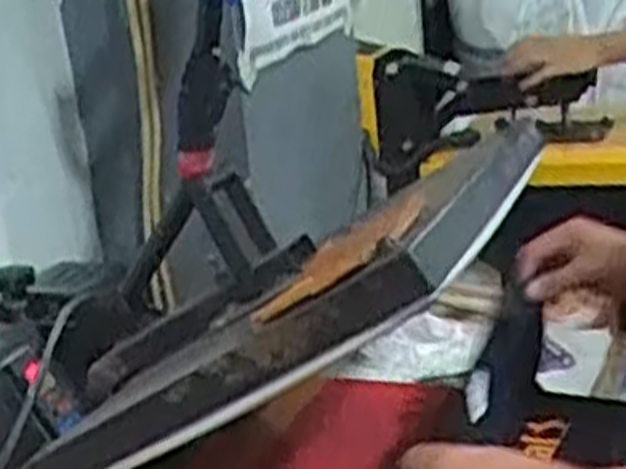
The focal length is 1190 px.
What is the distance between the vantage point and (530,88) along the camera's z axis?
168.5 centimetres

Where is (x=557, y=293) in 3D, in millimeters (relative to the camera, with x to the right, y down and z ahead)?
(248, 60, 1212)

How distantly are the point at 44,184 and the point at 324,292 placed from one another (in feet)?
1.61

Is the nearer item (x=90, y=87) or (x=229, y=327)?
(x=229, y=327)

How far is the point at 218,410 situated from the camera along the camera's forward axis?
0.88 metres

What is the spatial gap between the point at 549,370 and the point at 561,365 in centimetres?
1.4

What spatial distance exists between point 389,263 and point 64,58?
21.46 inches

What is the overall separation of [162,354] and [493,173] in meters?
0.47

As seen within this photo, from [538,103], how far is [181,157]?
843 mm

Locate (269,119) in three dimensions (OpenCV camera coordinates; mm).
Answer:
(-44, -117, 1220)

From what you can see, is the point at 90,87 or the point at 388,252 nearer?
the point at 388,252

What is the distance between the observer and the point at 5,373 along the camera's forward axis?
1016 millimetres

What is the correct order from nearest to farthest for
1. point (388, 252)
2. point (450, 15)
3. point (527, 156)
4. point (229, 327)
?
point (388, 252)
point (229, 327)
point (527, 156)
point (450, 15)

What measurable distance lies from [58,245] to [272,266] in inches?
12.83

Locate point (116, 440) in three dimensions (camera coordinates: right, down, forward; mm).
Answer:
(-155, 162, 928)

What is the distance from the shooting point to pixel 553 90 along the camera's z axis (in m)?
1.67

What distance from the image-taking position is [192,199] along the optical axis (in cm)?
98.1

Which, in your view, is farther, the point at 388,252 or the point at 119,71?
the point at 119,71

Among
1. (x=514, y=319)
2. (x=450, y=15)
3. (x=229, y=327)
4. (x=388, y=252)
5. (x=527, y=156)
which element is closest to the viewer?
(x=388, y=252)

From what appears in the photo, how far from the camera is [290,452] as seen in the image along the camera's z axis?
110.2 cm

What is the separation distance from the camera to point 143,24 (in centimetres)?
113.1

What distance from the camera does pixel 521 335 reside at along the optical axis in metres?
1.13

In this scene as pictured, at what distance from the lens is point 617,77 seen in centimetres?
167.0
